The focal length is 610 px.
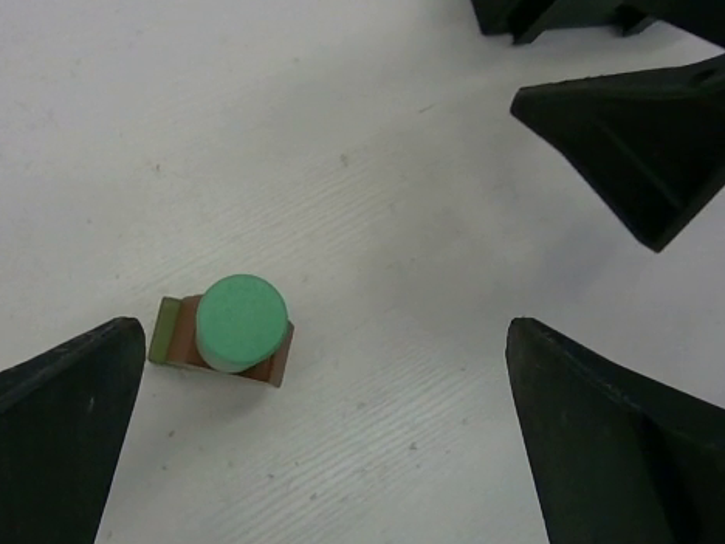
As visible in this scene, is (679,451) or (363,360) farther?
(363,360)

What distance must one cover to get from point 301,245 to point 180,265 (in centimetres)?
6.4

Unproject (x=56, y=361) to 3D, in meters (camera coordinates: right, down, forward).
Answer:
(-0.057, 0.017, 0.112)

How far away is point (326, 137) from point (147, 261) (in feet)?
0.393

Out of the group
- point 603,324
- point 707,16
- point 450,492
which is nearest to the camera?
point 707,16

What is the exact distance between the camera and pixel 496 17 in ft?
1.211

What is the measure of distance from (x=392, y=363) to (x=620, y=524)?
0.237 metres

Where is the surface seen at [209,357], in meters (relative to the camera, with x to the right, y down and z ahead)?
(-0.050, 0.028, 0.199)

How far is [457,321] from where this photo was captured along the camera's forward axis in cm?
34.2

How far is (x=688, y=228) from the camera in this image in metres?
0.402

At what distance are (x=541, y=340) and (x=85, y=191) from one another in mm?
250

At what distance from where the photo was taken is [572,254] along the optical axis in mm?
376

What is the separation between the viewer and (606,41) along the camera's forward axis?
0.418 meters

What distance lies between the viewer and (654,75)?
0.665 feet

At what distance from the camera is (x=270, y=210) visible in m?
0.323

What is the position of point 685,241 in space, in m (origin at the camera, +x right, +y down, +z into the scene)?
(0.213, -0.021, 0.400)

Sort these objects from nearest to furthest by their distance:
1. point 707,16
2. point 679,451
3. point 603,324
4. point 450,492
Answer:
point 679,451
point 707,16
point 450,492
point 603,324

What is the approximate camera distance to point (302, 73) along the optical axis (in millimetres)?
346

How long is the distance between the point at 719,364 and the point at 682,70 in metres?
0.264

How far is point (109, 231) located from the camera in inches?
11.66

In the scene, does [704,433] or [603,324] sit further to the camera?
[603,324]

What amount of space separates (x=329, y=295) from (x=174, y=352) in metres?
0.091

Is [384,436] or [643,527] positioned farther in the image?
[384,436]
